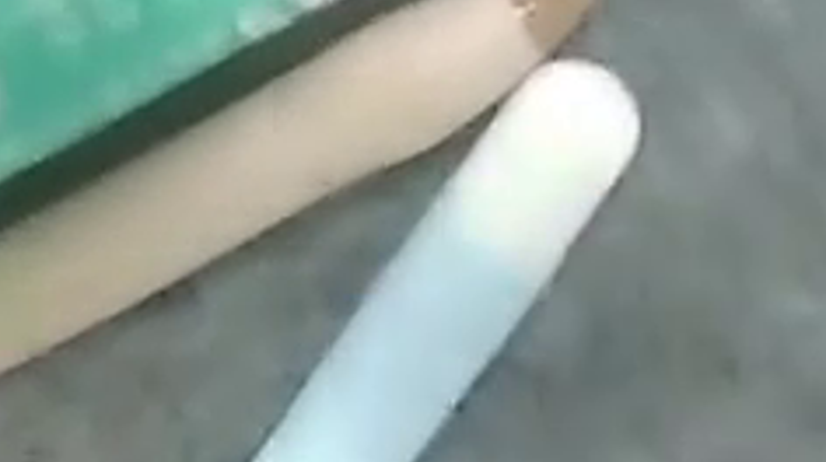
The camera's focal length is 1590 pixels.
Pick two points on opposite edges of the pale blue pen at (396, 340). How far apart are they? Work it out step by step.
True size ≈ 1.2 cm
Edges: (357, 311), (466, 392)
Apparent size = √((466 − 357)² + (392 − 311)²) = 136 px
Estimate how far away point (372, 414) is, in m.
0.14
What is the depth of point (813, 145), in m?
0.13
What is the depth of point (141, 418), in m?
0.15
